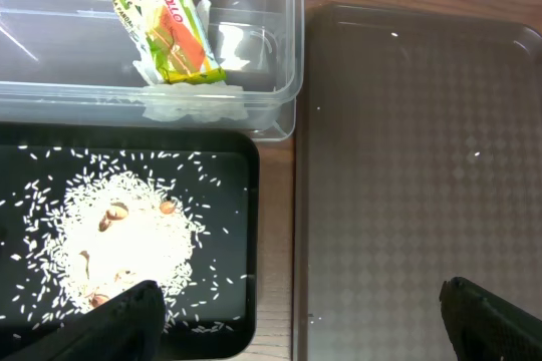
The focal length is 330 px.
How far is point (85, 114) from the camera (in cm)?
25.3
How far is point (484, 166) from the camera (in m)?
0.351
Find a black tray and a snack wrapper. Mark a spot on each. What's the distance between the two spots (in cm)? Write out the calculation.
Black tray: pixel (13, 169), depth: about 29.2 cm
Snack wrapper: pixel (161, 21), depth: about 25.0 cm
Gap in the image plane: about 19.0 cm
Depth gap = 29.2 - 25.0 = 4.2 cm
Total distance = sqrt(gap in the image plane^2 + depth gap^2) = sqrt(19.0^2 + 4.2^2) = 19.5 cm
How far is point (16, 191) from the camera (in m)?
0.290
